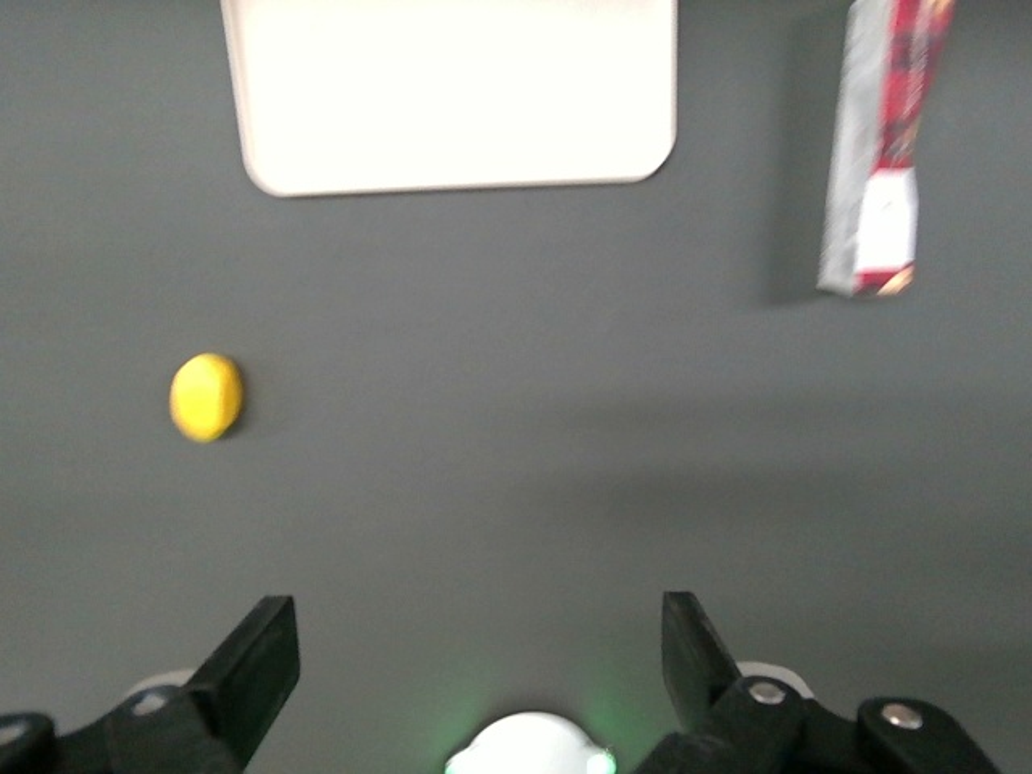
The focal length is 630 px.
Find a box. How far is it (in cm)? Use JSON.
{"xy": [878, 152], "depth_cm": 49.5}
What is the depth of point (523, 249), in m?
0.565
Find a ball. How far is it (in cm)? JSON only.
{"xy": [207, 397], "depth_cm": 58.1}
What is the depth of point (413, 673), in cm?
67.4
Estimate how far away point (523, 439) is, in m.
0.608
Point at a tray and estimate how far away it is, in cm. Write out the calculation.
Location: (453, 91)
Opposite edges: (234, 98), (676, 98)
Apparent size = 676 - 234 = 442 px
Real size ≈ 38.5 cm
Distance = focal length · real size / apparent size = 630 · 38.5 / 442 = 54.9 cm
